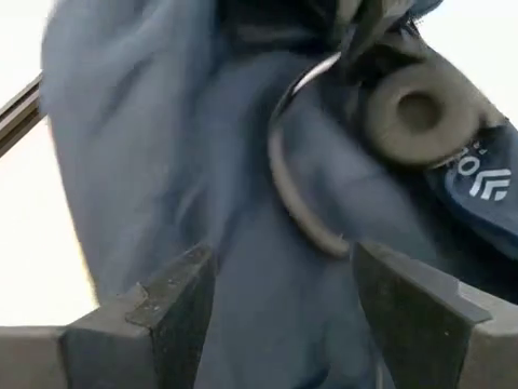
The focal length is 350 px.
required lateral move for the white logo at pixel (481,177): right
